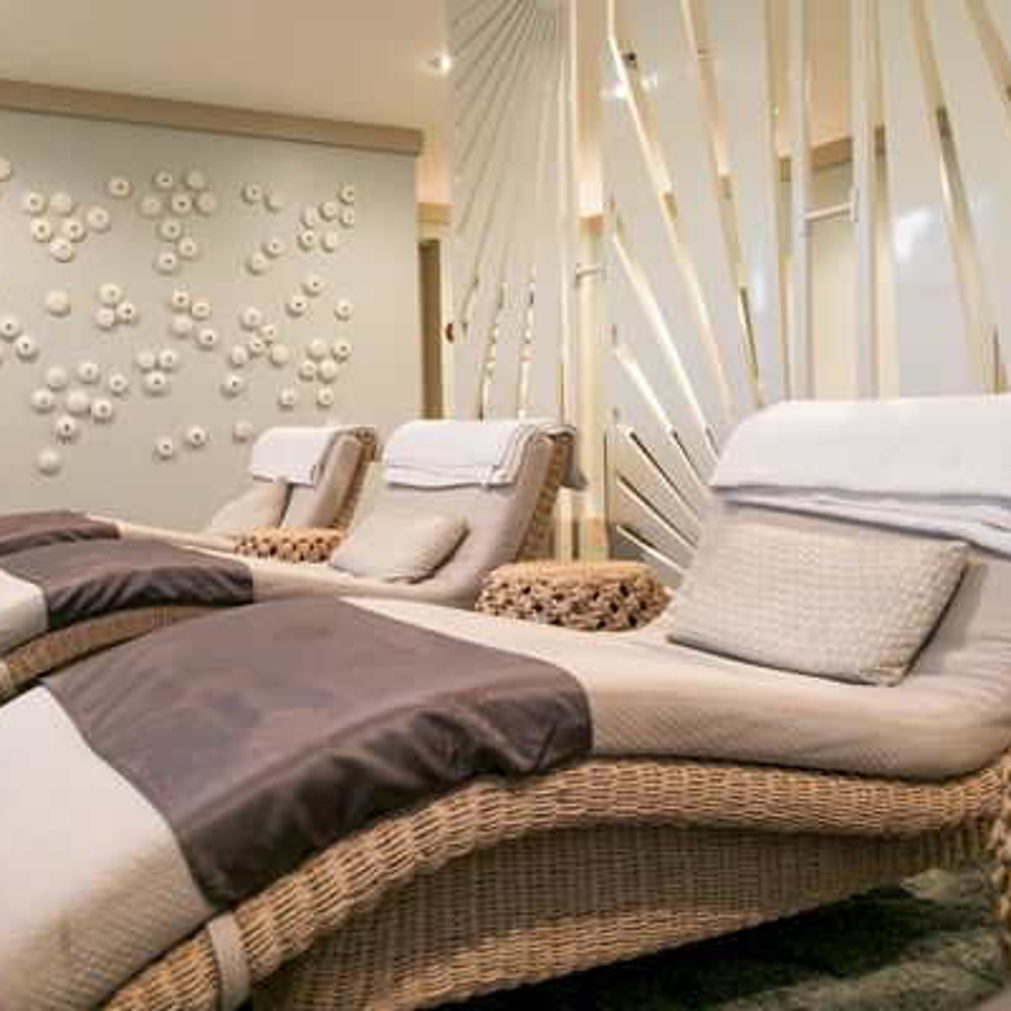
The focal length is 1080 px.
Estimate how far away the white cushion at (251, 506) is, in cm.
424.2
